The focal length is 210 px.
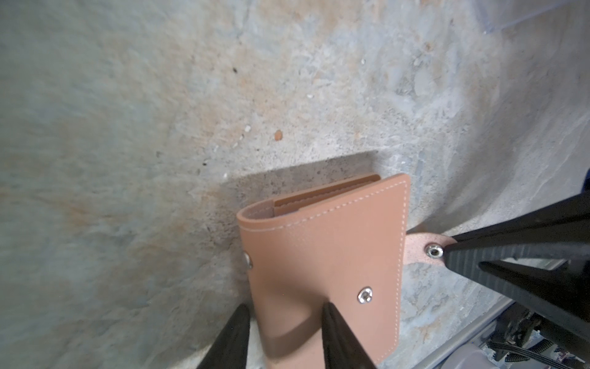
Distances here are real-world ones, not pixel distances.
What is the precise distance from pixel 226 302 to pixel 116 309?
39 mm

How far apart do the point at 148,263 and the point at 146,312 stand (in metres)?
0.02

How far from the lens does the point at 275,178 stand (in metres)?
0.09

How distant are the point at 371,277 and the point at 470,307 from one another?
195mm

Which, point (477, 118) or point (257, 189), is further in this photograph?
point (477, 118)

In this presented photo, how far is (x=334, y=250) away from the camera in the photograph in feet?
0.28

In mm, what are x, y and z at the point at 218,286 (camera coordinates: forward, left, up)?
(87, 28, -35)

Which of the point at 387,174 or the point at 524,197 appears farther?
the point at 524,197

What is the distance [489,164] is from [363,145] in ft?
0.40

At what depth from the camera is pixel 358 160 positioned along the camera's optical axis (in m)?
0.10

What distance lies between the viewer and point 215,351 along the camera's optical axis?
2.60 inches

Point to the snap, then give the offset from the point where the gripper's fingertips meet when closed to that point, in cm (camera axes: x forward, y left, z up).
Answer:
[433,251], offset (4.1, -9.9, 1.7)

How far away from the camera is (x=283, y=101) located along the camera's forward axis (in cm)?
7.8

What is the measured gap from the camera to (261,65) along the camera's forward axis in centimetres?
7.2

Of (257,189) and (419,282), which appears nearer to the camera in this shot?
(257,189)

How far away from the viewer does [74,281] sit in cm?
6.6

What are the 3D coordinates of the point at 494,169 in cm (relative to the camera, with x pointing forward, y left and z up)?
(15.5, -15.8, 1.9)

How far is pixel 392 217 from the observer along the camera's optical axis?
3.81 inches
